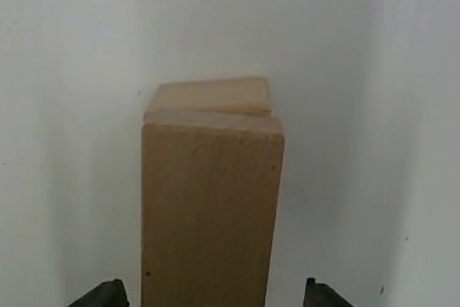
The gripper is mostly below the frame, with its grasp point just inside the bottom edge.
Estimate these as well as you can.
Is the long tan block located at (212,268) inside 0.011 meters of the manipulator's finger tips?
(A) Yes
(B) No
B
